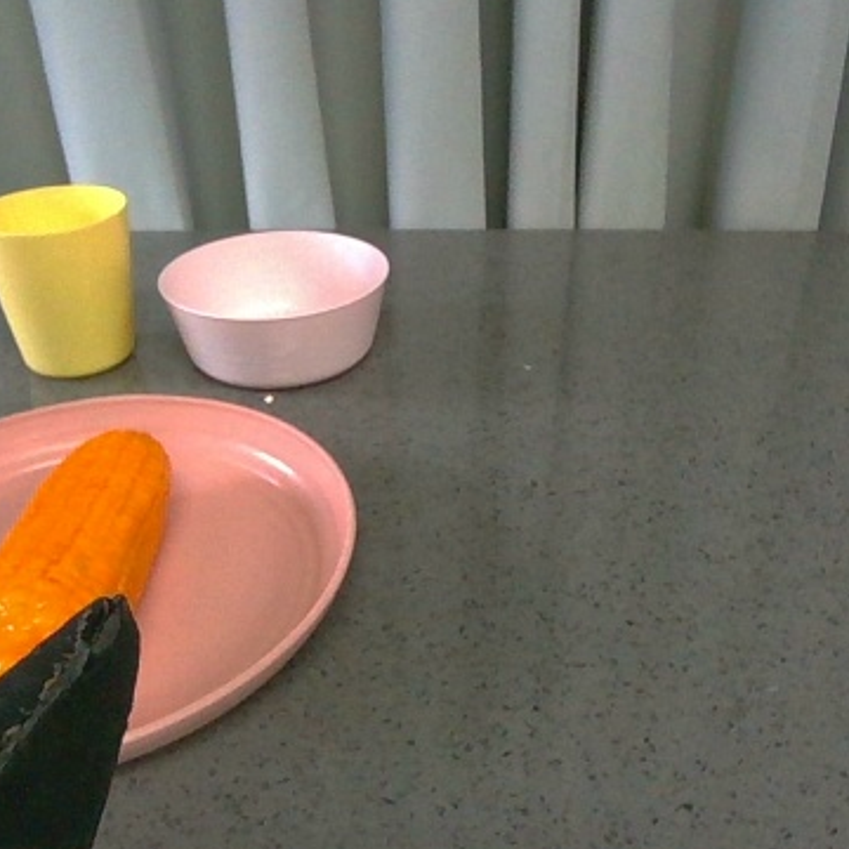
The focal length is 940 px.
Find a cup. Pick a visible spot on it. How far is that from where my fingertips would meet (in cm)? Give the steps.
Where the fingertips would meet: pixel (485, 616), depth ~ 10.0 cm
Cup: pixel (55, 279), depth ~ 46.0 cm
Forward = object depth - fingertip depth = 46.0 - 10.0 = 36.0 cm
Right of the fingertips ~ -18.3 cm
Down from the fingertips ~ -8.4 cm
Straight-line distance = sqrt(forward**2 + right**2 + down**2) = sqrt(36.0**2 + (-18.3)**2 + (-8.4)**2) = 41.2 cm
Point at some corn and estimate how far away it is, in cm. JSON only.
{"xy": [69, 545], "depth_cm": 29.6}
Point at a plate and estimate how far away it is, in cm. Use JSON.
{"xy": [246, 560], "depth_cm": 35.5}
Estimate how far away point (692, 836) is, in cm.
25.8
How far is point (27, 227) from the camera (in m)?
0.499
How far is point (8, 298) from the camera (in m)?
0.472
